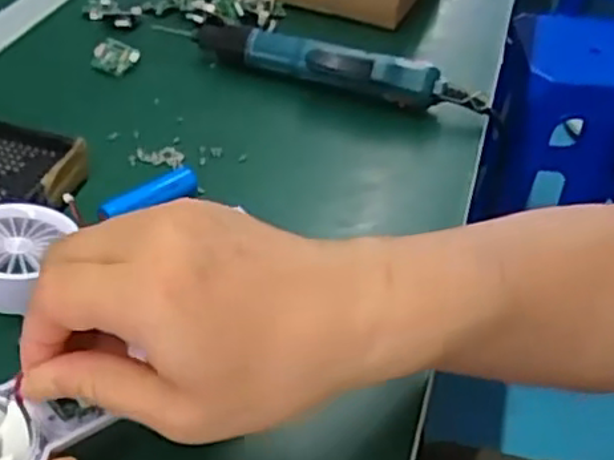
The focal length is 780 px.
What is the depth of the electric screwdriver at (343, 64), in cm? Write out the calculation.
Edge pixels: (198, 33), (488, 106)
True span across the view ~ 23.7 cm
Span in the image = sqrt((488 - 198)**2 + (106 - 33)**2) = 299 px
Distance = focal length * true span / span in the image = 780 * 23.7 / 299 = 61.8 cm
